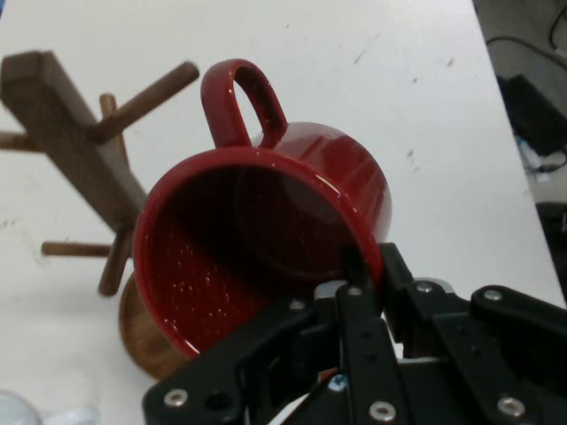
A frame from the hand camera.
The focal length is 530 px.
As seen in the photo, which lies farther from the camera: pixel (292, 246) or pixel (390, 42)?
pixel (390, 42)
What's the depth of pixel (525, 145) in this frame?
122.7 cm
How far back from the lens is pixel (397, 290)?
15.7 cm
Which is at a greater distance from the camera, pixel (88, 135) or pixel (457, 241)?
pixel (457, 241)
